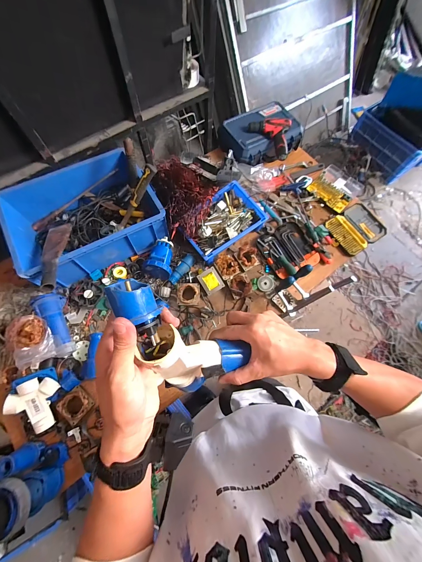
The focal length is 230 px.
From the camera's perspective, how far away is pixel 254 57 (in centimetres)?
159.4

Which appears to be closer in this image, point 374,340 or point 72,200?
point 72,200

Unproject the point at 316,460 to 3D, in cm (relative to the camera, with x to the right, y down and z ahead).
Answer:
(13.4, 22.8, 29.3)

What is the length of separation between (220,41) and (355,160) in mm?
1457

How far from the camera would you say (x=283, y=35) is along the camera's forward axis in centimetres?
166.3

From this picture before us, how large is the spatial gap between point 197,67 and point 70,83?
541mm

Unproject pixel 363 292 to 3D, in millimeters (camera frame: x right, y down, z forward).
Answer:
(1202, 92, 1812)

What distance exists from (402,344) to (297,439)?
6.045ft

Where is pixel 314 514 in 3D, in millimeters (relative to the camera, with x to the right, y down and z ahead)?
(97, 219, 215)

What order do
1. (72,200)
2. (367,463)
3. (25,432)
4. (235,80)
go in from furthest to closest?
(235,80), (72,200), (25,432), (367,463)

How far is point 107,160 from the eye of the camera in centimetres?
86.7

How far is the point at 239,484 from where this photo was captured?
287 millimetres

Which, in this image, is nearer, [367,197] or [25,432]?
[25,432]

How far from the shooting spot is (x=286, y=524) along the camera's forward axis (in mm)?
224

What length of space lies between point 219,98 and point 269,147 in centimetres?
100.4

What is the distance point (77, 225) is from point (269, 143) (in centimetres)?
89.3

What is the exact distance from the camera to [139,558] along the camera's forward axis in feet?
0.86

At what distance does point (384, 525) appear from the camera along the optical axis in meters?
0.19

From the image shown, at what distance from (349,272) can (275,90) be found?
155.6 centimetres

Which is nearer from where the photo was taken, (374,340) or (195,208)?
(195,208)

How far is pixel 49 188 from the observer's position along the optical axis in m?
0.88

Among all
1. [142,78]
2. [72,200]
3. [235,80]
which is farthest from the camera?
[235,80]

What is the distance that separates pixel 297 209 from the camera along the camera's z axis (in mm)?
1037
